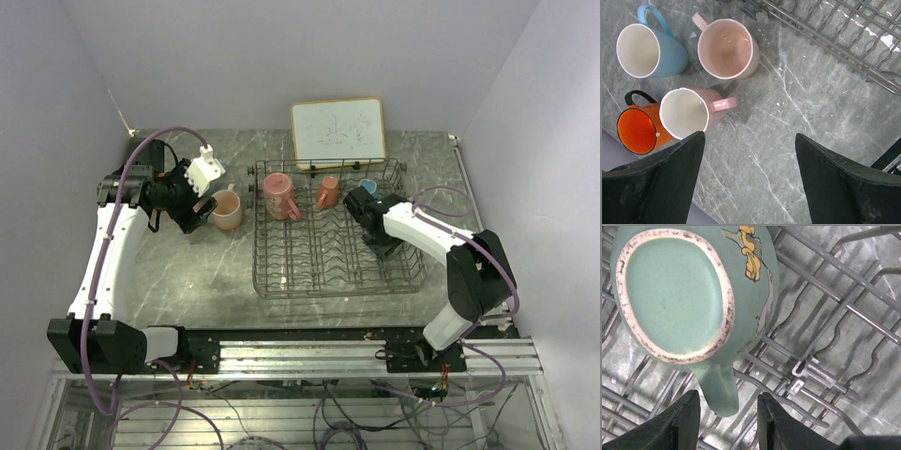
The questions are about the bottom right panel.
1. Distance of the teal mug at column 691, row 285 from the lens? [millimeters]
101 millimeters
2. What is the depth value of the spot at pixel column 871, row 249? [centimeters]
18.2 centimeters
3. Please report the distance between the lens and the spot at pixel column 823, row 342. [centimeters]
19.4 centimeters
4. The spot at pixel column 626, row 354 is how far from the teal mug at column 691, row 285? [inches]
4.4 inches
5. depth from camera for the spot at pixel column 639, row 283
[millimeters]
104 millimeters
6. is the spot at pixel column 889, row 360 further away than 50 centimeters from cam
No
